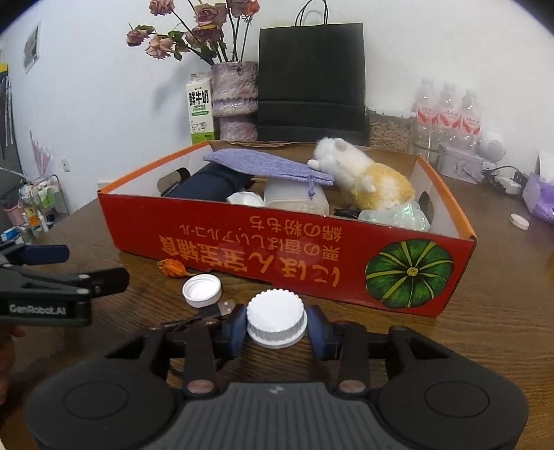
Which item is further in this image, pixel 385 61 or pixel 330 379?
pixel 385 61

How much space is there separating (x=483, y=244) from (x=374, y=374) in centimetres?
24.2

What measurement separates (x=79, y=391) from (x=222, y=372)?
10.9 cm

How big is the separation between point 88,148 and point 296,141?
1119 mm

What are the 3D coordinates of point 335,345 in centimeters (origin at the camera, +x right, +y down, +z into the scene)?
(2.1, 3.5, 8.8)

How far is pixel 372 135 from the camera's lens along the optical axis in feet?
1.68

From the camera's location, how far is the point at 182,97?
0.71 meters

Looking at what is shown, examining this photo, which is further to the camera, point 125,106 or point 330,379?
point 125,106

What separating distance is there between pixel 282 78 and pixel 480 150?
0.52 m

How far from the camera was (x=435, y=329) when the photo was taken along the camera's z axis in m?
0.16

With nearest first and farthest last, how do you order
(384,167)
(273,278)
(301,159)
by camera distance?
(273,278) < (384,167) < (301,159)

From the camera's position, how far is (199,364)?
0.07 meters

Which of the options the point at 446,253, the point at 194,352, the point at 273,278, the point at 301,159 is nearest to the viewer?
the point at 194,352

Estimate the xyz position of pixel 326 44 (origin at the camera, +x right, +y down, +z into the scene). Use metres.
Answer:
(0.106, -0.452, 0.425)

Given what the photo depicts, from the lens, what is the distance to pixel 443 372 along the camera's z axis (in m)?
0.05

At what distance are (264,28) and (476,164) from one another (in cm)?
58.5

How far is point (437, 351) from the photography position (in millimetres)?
67

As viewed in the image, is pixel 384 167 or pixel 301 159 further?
pixel 301 159

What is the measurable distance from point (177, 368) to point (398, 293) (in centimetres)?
15.3

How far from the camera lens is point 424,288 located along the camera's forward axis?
0.15 meters

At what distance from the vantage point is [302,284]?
7.33 inches

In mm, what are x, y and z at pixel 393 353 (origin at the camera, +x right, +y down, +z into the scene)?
(39, 35, 75)

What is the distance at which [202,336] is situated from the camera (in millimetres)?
82
